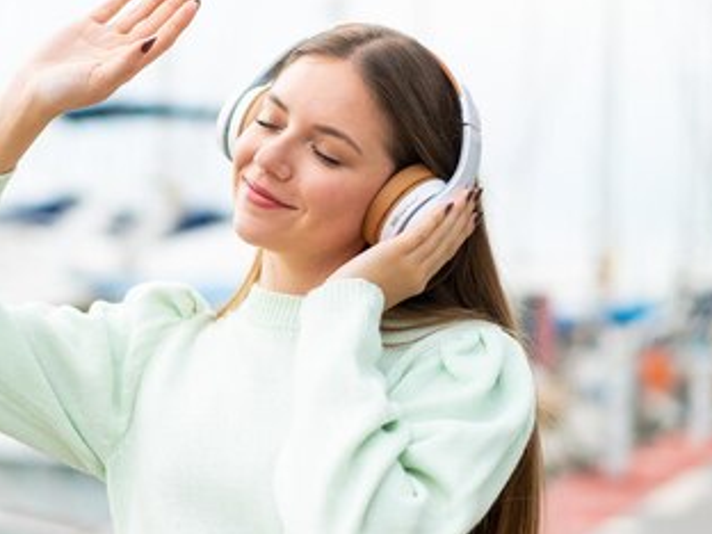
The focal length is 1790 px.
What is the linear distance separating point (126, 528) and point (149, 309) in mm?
236

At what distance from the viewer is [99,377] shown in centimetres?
182

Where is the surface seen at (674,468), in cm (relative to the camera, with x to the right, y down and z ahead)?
(354, 225, 2013)

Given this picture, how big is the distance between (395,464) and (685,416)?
26160 mm

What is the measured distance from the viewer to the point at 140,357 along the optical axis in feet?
6.02

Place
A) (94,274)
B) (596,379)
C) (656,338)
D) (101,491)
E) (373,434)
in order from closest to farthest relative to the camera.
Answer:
(373,434) < (101,491) < (94,274) < (596,379) < (656,338)

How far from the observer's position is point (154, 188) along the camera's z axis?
17.7m

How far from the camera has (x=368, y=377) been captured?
164 cm

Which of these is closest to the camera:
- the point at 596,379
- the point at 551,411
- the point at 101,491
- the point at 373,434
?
the point at 373,434

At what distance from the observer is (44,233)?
1791 cm

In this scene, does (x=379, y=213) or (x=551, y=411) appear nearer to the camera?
(x=379, y=213)

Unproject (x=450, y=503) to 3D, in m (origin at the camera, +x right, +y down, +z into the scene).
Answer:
(0.09, 0.21, 1.61)

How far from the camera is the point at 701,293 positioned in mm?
31007

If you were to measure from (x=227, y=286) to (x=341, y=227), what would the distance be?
555 inches

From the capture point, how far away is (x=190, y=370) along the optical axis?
5.84 feet

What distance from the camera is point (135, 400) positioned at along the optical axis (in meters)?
1.82

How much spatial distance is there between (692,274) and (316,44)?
33753 millimetres

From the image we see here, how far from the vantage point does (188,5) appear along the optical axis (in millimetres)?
1757

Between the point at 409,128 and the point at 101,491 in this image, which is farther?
the point at 101,491

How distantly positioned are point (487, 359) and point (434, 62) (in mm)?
316

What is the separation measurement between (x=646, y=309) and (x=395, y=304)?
91.8 ft

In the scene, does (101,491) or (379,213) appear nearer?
(379,213)

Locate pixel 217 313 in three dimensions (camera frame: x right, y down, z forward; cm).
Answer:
(-15, 5, 188)
